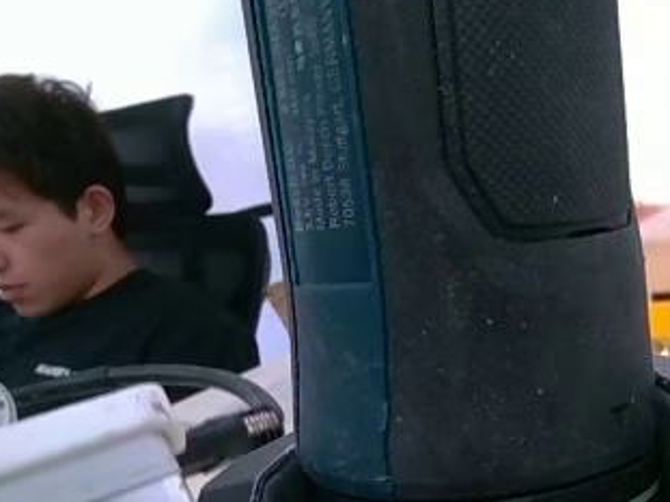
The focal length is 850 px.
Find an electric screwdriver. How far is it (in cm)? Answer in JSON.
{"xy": [434, 7], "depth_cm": 6.7}
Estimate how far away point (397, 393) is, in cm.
7.5
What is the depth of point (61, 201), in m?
0.958
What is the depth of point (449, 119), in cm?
6.9
